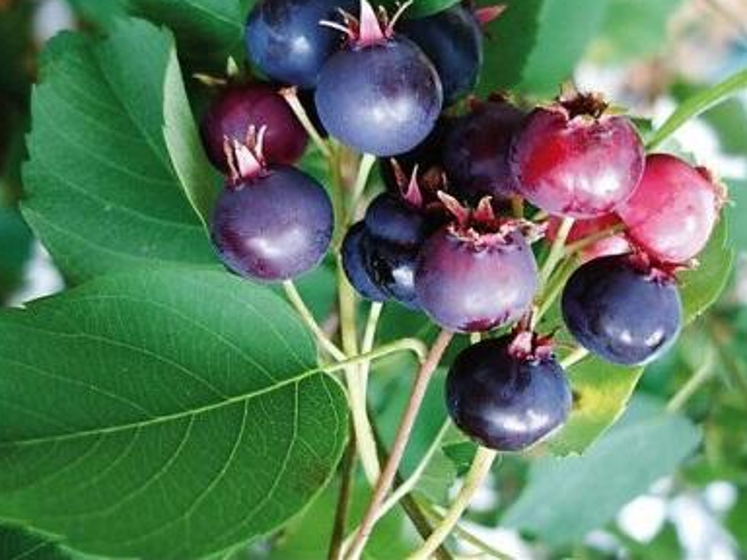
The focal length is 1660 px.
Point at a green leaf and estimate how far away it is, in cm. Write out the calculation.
Position in the image: (107, 156)
Endpoints: (98, 41), (117, 269)
Span in the image = √((117 − 98)² + (269 − 41)²) = 229 px
True span ≈ 2.1 cm
Distance from the camera = focal length × true span / span in the image = 1660 × 2.1 / 229 = 15.2 cm
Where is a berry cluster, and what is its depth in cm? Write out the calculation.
Position in the image: (456, 195)
Endpoints: (249, 55), (674, 335)
Span in the image = √((674 − 249)² + (335 − 55)²) = 509 px
True span ≈ 4.1 cm
Distance from the camera = focal length × true span / span in the image = 1660 × 4.1 / 509 = 13.4 cm
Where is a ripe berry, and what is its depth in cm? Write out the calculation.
Position in the image: (378, 90)
Endpoints: (362, 2), (391, 154)
Span in the image = √((391 − 362)² + (154 − 2)²) = 155 px
True span ≈ 1.2 cm
Distance from the camera = focal length × true span / span in the image = 1660 × 1.2 / 155 = 12.9 cm
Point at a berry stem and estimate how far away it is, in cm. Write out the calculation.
Position in the image: (399, 442)
Endpoints: (353, 559), (444, 331)
Span in the image = √((444 − 353)² + (559 − 331)²) = 245 px
True span ≈ 2.0 cm
Distance from the camera = focal length × true span / span in the image = 1660 × 2.0 / 245 = 13.6 cm
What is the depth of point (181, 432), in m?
0.14
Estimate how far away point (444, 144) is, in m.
0.14
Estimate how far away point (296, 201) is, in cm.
13.3
